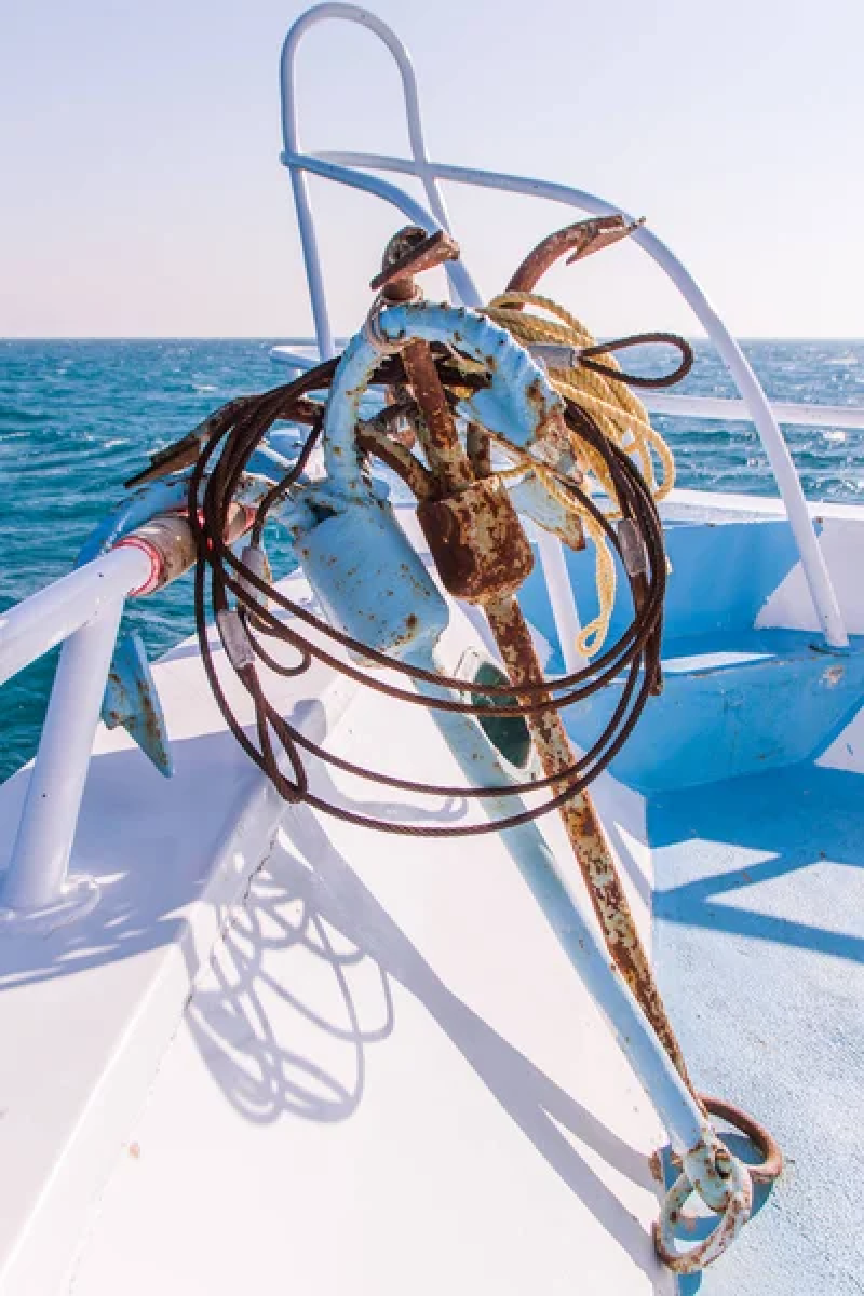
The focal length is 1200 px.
Operator: wondering how long the metal ring near (716, 1236) is
Reply in plain English.
Robot: The estimated length of the metal ring near (716, 1236) is 12cm.
Operator: I want to know how far the rusty metal rod is from the camera. Reply in plain English.
Robot: The range from the camera to the rusty metal rod is 131cm.
